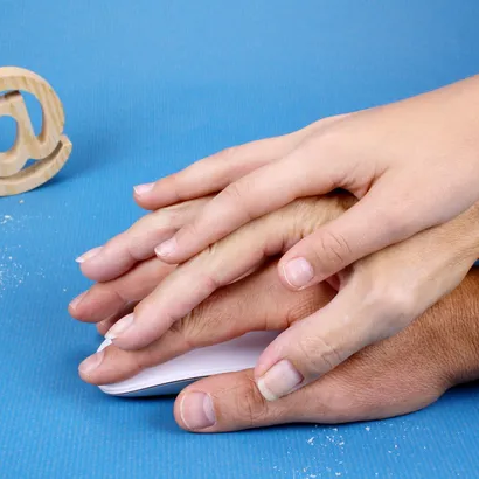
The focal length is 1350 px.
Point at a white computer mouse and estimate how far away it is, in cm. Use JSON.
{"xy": [193, 366], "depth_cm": 55.0}
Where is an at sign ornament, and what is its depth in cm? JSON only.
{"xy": [25, 144], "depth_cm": 72.7}
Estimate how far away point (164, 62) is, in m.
0.878
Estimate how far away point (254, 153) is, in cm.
57.2
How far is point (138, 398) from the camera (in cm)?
55.6
